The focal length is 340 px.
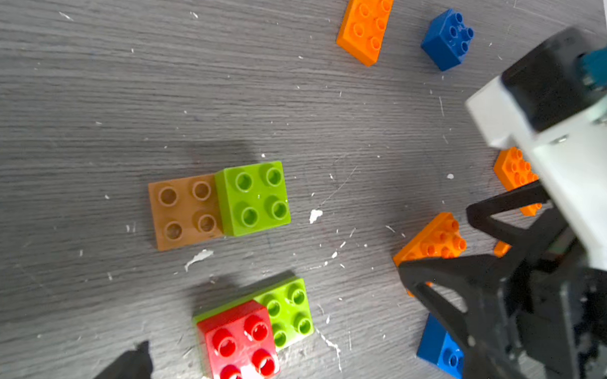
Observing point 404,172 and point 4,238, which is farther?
point 404,172

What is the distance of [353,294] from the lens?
23.0cm

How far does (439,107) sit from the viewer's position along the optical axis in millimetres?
289

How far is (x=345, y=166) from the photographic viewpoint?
23.5cm

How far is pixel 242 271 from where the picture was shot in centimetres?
19.3

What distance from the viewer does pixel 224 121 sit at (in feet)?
0.637

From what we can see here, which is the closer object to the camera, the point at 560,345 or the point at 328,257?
the point at 560,345

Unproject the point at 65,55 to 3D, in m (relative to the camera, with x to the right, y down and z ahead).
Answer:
(-0.113, -0.060, 0.157)

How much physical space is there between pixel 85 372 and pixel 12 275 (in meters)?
0.051

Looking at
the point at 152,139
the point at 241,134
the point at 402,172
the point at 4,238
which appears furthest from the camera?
the point at 402,172

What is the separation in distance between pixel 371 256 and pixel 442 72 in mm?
169

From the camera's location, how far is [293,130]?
0.710ft

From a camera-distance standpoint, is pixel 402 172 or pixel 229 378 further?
pixel 402 172

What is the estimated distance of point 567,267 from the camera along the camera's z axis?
0.476 feet

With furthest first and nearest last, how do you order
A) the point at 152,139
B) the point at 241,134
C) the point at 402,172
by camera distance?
the point at 402,172 > the point at 241,134 > the point at 152,139

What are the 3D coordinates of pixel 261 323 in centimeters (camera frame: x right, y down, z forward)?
(-2.0, 6.2, 16.7)

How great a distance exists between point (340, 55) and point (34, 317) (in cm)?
22.3

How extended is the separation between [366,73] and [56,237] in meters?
0.214

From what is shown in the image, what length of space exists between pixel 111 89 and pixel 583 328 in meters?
0.244

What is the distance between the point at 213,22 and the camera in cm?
19.5

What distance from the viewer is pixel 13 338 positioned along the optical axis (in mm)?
142

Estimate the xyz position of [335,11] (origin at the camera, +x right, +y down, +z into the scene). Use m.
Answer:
(0.023, -0.121, 0.241)

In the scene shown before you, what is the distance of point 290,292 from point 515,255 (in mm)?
115
